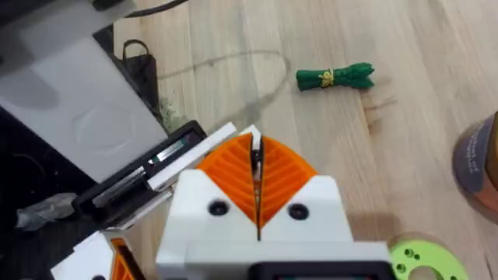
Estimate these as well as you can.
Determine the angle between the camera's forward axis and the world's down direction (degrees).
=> 15
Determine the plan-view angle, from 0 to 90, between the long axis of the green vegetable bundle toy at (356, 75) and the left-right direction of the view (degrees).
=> 2
